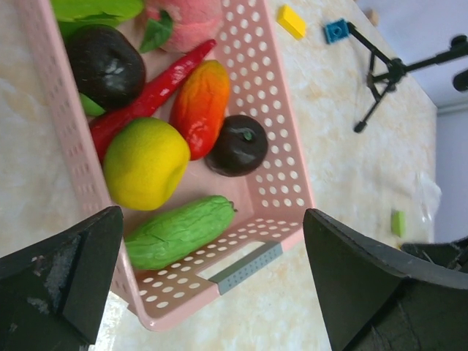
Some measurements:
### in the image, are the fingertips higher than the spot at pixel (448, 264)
Yes.

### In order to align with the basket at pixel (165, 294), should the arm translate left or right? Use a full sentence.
In the photo, the basket is found to the left of the gripper.

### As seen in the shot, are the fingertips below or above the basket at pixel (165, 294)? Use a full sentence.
The fingertips appear above the basket at pixel (165, 294) in the shot.

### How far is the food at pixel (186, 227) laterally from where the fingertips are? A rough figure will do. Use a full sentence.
Seen from the wrist camera, the food at pixel (186, 227) is offset from the fingertips by 21 mm to the left.

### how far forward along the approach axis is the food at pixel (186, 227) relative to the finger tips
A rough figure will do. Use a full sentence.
The gripper's remaining advance to be level with the food at pixel (186, 227) is 62 mm.

